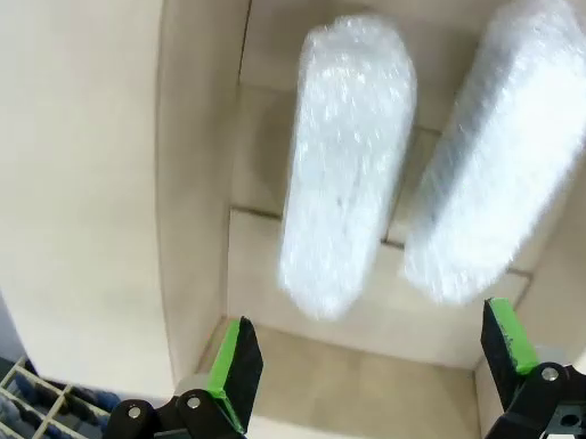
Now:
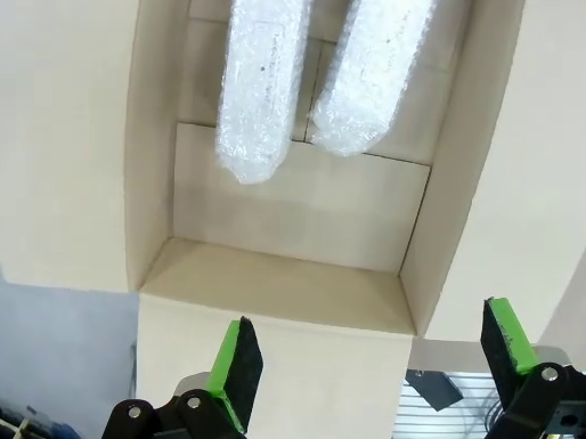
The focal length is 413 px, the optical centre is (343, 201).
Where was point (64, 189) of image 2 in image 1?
[95, 319]
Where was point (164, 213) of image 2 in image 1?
[217, 303]
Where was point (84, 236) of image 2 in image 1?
[125, 359]
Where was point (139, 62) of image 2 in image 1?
[170, 184]
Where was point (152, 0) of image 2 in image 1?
[180, 97]
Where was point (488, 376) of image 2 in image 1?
hidden
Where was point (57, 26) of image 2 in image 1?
[50, 141]
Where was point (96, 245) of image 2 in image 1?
[139, 367]
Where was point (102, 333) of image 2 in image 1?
hidden
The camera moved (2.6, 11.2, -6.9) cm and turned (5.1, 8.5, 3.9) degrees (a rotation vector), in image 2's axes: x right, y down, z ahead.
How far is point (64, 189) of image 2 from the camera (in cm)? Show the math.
Same point in image 1: (95, 319)
Lens distortion: too large to triangulate
Depth ≈ 25.6 cm
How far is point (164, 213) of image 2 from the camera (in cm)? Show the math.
Same point in image 1: (217, 303)
Lens distortion: too large to triangulate
Depth ≈ 37.5 cm
